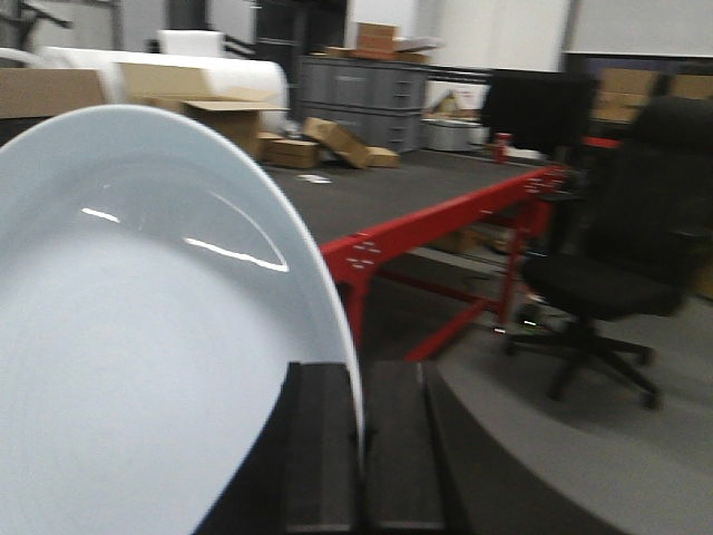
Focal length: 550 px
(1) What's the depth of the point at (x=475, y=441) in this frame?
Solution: 3.4in
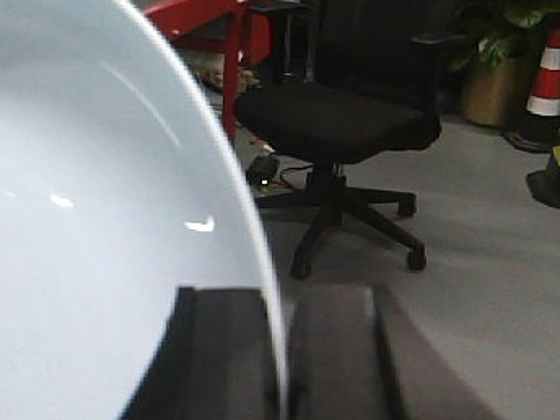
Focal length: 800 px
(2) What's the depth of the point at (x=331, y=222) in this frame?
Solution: 101.1in
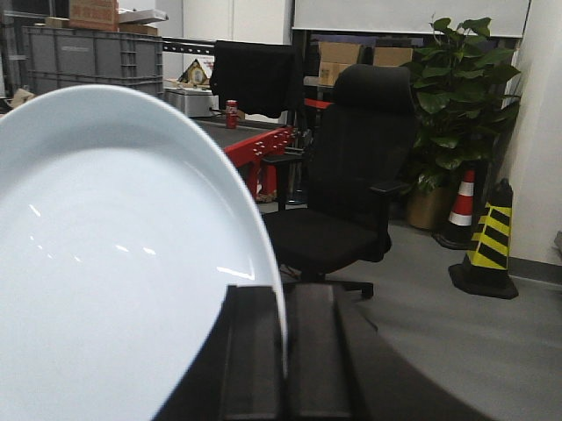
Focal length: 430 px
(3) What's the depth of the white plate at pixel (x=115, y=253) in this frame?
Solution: 6.6in
